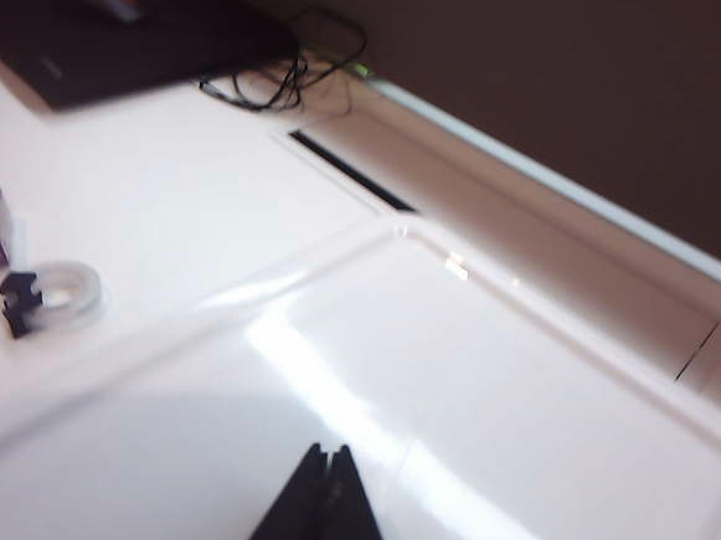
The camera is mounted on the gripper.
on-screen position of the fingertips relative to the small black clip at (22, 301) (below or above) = Below.
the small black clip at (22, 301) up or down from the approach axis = Down.
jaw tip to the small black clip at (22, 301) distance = 0.293m.
